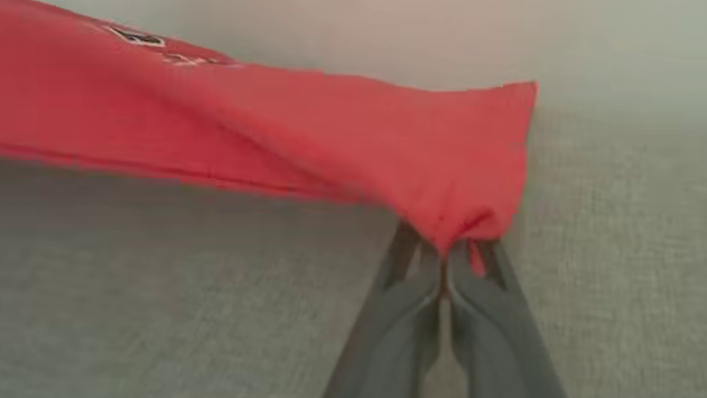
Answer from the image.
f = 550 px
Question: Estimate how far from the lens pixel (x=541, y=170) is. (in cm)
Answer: About 20.0 cm from the camera.

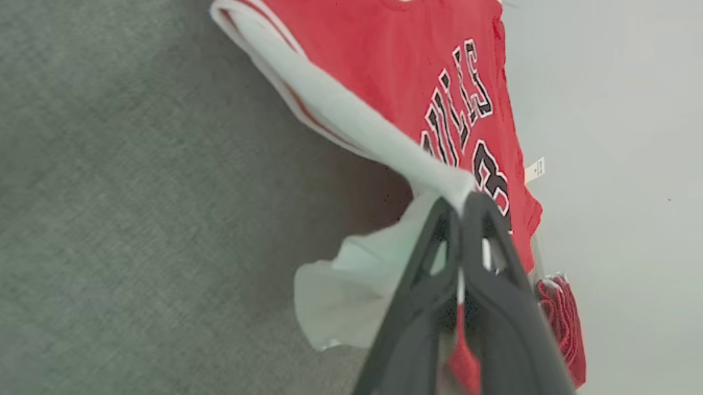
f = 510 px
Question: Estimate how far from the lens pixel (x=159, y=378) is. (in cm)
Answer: About 18.6 cm from the camera.

